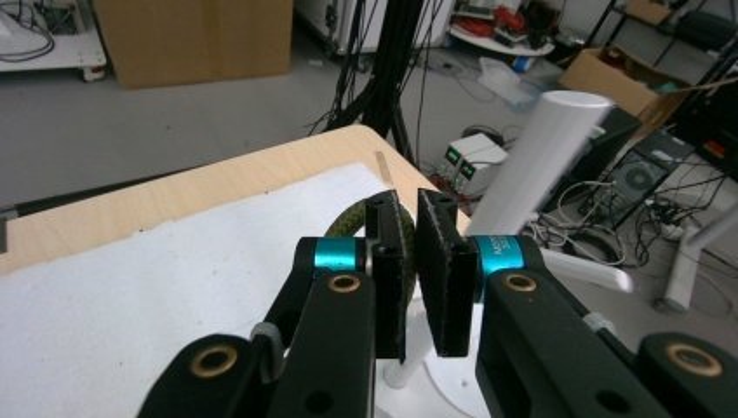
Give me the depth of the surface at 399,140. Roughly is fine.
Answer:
5 ft
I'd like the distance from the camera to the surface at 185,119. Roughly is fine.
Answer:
5 ft
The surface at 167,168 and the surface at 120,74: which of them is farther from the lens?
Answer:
the surface at 120,74
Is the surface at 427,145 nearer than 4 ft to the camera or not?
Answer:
no
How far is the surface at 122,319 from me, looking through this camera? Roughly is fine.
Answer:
1 ft
